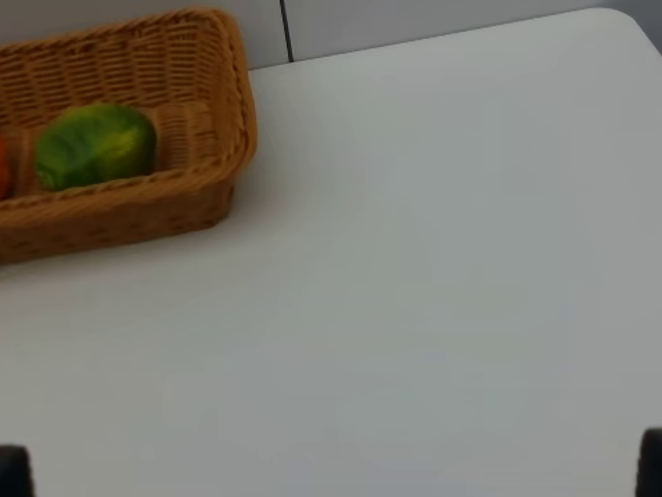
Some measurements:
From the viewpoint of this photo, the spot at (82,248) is 547 mm away.
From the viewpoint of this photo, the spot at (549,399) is 436 mm away.
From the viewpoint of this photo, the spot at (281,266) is 525 mm away.
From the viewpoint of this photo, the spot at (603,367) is 447 mm away.
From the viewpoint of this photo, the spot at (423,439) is 426 mm away.
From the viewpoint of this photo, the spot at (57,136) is 528 mm away.
